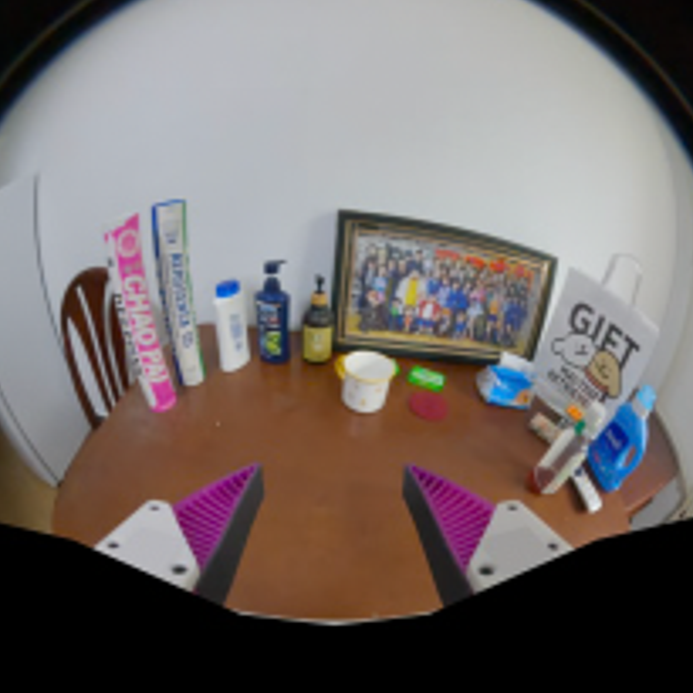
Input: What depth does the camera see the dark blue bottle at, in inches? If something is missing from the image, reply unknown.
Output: 23.8 inches.
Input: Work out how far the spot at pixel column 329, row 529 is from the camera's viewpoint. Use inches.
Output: 14.2 inches.
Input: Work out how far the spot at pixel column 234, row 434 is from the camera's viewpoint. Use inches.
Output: 19.2 inches.
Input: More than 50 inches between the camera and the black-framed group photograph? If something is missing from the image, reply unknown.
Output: No.
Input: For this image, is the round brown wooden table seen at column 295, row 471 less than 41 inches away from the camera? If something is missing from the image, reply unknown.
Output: Yes.
